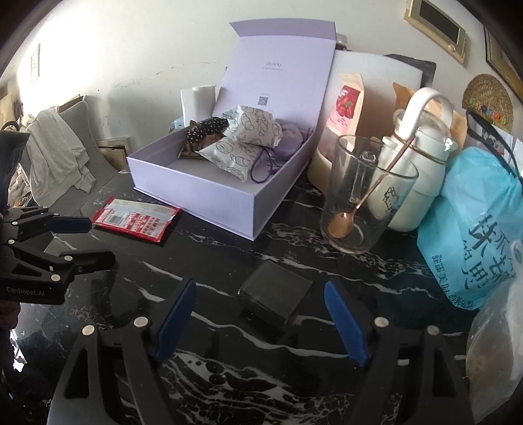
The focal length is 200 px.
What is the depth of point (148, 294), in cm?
16.6
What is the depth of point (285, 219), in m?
0.250
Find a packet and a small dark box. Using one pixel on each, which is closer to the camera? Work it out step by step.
Packet: pixel (142, 220), depth ≈ 22.2 cm
Small dark box: pixel (273, 293), depth ≈ 14.0 cm
Depths: 14.0 < 22.2
Closer: small dark box
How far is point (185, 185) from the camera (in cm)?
21.6
